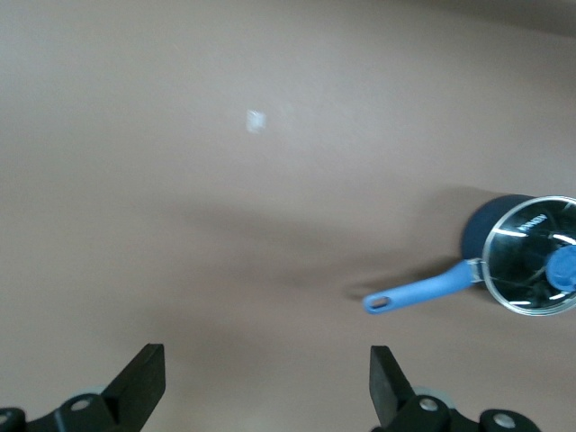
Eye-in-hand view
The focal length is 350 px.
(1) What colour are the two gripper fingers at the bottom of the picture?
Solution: The gripper fingers are black.
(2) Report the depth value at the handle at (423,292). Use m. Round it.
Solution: Around 0.47 m
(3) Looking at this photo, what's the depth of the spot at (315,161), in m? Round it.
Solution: Around 0.54 m
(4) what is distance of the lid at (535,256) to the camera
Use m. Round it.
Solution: Around 0.47 m
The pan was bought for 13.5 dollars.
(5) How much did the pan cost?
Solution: 13.5 dollars
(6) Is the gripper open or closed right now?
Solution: It is open
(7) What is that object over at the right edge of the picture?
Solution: It is a small saucepan with a glass lid.
